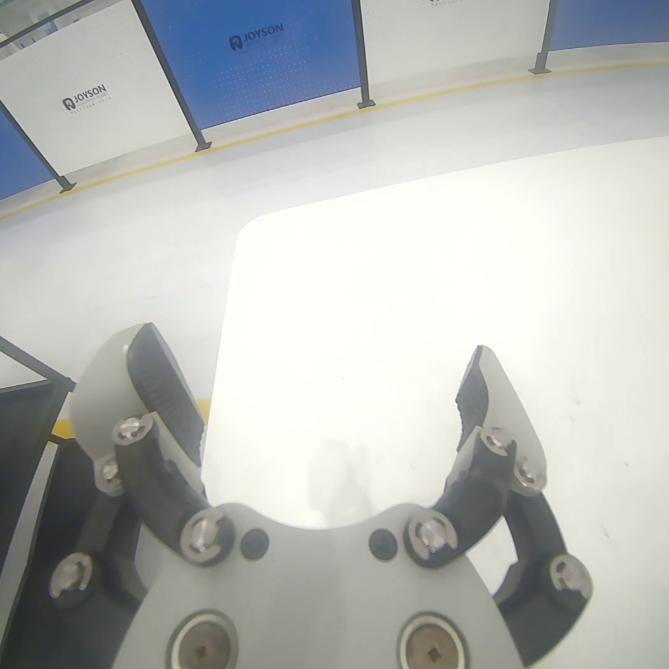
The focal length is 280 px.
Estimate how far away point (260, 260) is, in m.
0.41
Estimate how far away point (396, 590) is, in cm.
5.4
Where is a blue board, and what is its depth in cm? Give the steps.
Location: (238, 59)
Edges: (168, 63), (356, 63)
Size in pixels = 356 − 168 = 188 px
Real size ≈ 128.5 cm
Depth = focal length × real size ÷ size in pixels = 280 × 128.5 ÷ 188 = 191.4 cm
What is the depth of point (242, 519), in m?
0.06
